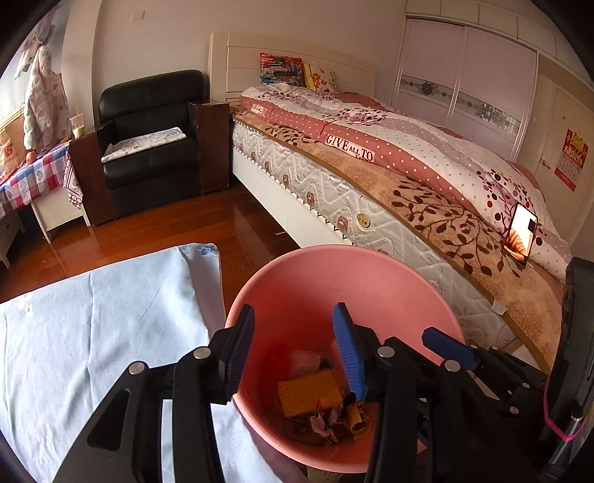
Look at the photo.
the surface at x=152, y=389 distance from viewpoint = 61 millimeters.
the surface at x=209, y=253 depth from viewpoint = 266 millimeters.
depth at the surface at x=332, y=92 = 1621 millimeters.
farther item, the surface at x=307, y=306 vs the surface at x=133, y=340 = The surface at x=307, y=306.
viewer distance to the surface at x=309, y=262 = 250 millimeters.
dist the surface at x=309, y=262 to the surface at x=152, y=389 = 205 millimeters.
